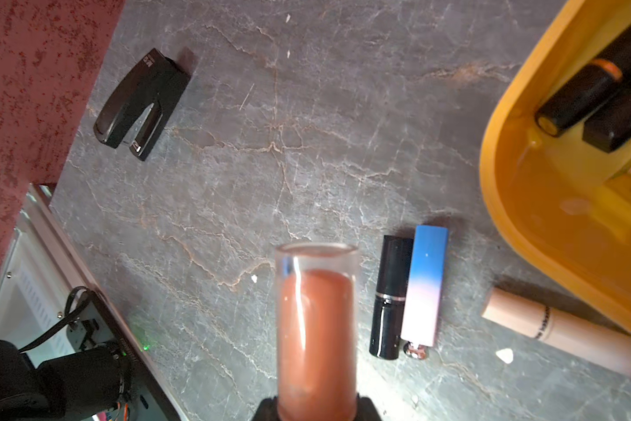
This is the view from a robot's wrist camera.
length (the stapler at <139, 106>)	10 centimetres
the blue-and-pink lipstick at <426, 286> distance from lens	18 centimetres
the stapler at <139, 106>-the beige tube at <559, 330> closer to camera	The beige tube
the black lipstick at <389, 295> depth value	19 centimetres
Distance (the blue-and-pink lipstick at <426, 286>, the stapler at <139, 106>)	30 centimetres
